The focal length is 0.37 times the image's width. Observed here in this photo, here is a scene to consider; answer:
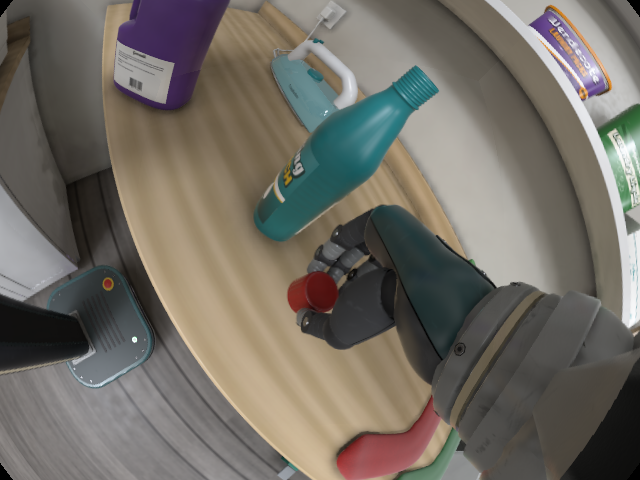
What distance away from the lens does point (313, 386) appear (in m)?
0.269

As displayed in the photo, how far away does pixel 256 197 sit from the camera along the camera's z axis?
1.077 feet

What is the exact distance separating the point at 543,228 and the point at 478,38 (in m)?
0.487

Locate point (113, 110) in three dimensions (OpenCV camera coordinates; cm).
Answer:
(-31.8, -19.9, 22.2)

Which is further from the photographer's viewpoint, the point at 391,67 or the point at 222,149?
the point at 391,67

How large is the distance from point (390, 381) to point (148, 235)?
0.424m

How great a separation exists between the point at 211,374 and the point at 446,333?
0.800 feet

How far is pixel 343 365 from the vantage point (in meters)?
0.307

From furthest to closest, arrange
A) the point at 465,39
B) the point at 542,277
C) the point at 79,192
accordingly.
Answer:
the point at 79,192 → the point at 542,277 → the point at 465,39

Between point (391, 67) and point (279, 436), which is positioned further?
point (391, 67)

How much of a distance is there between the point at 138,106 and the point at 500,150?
0.732 metres

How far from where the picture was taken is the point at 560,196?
0.339 metres

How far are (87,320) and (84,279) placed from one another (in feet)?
0.488

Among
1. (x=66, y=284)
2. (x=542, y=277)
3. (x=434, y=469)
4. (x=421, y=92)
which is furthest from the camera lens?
(x=66, y=284)

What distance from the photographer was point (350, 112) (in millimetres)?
179

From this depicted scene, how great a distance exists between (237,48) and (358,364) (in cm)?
75.8

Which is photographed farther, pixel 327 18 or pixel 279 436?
pixel 327 18

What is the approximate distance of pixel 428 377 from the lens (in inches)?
2.62

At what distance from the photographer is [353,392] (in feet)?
0.974

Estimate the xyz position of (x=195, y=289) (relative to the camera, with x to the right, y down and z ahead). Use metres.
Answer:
(-0.140, 0.056, 0.235)

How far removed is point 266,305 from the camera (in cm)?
27.9

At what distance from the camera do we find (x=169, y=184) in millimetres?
255

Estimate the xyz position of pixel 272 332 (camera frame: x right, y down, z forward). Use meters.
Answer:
(-0.058, 0.113, 0.269)
